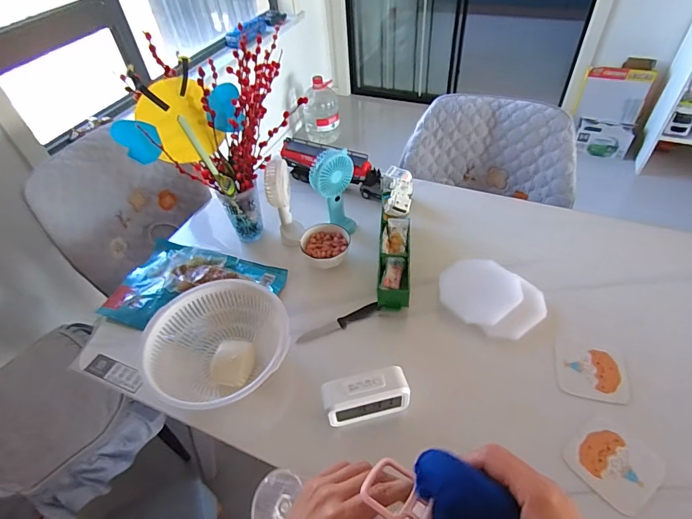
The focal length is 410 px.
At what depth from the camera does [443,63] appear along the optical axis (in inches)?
98.64

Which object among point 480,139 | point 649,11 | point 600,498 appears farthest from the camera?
point 649,11

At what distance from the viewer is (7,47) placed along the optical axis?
4.315 ft

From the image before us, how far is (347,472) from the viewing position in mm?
363

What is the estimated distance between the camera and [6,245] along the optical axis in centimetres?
135.7

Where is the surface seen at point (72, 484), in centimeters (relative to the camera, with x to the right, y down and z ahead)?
(-62.3, 51.2, 93.3)

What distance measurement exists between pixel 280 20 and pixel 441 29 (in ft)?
3.102

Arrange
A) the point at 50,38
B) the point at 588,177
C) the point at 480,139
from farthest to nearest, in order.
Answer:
1. the point at 588,177
2. the point at 50,38
3. the point at 480,139

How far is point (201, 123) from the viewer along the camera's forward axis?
75.7 centimetres

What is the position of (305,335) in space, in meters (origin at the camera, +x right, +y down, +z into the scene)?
(-0.077, 0.146, 0.782)

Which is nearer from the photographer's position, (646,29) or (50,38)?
(50,38)

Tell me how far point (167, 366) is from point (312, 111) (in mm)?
1995

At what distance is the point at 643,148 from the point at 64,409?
259.5 centimetres

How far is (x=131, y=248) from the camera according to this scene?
1171 millimetres

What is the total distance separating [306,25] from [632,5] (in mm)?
1649

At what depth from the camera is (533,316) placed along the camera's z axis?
75.9cm

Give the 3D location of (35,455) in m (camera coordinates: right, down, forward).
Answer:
(-0.736, 0.465, 0.970)

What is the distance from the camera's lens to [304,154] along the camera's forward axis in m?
1.092

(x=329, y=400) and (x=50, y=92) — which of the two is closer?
(x=329, y=400)

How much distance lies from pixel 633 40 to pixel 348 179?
2012mm

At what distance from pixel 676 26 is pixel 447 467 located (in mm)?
2491

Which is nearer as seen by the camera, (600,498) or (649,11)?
(600,498)

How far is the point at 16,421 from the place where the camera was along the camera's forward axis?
100.5cm
